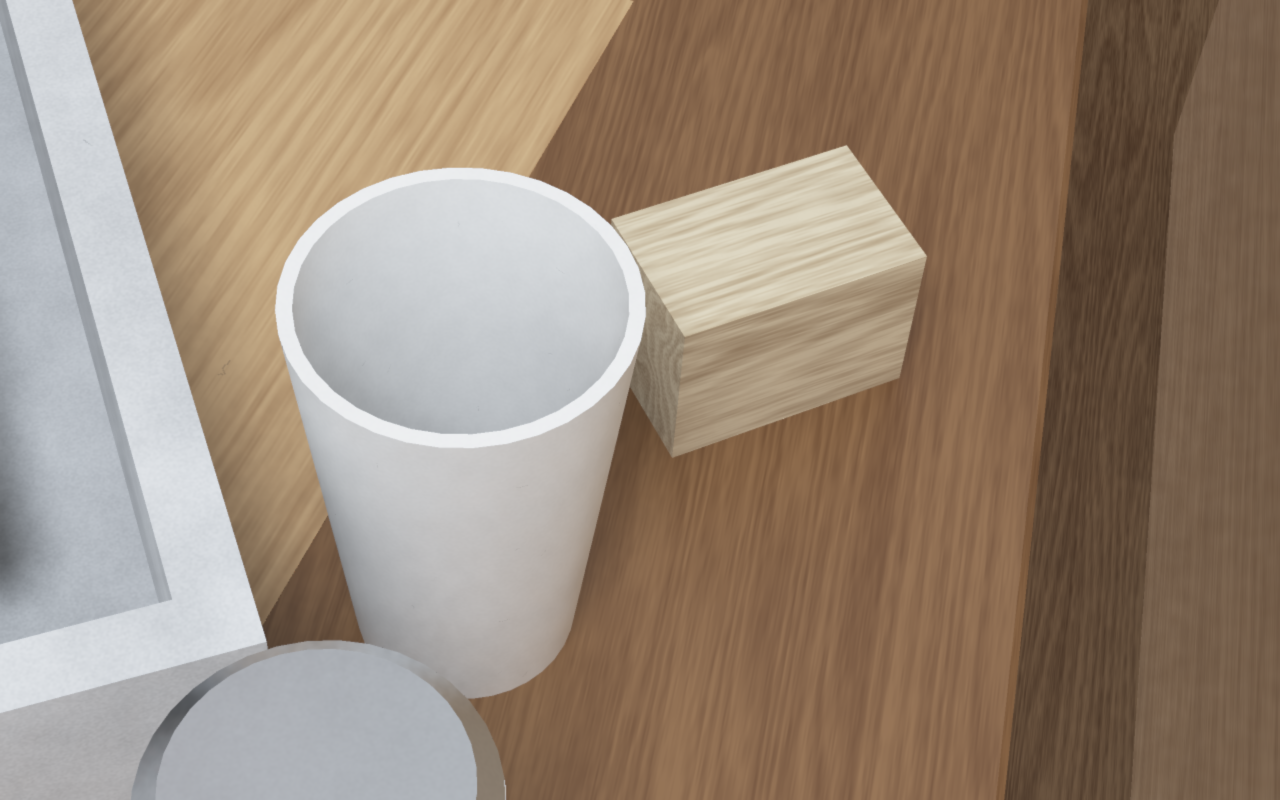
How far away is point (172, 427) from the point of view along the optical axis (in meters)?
0.430

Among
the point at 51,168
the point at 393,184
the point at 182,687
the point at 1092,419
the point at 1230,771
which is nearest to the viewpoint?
the point at 182,687

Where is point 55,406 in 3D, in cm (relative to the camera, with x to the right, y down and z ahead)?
(-13.5, 0.2, 52.2)

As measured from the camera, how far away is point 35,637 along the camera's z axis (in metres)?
0.400

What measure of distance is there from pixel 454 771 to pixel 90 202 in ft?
0.627

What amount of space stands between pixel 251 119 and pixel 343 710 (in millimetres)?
291

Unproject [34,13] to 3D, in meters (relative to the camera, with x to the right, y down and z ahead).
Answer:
(-0.133, -0.085, 0.498)

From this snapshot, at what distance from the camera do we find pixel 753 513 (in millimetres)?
517

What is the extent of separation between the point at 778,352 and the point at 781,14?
0.145 meters

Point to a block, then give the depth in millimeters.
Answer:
[769, 298], 500 millimeters

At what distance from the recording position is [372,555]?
44.1 centimetres

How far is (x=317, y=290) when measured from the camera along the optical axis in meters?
0.431

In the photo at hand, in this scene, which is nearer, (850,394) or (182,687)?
(182,687)

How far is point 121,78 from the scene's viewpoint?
23.35 inches

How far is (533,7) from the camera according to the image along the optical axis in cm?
61.8

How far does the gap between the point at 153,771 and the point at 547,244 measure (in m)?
0.157

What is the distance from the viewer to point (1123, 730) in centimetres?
153.1

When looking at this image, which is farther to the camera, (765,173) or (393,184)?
(765,173)
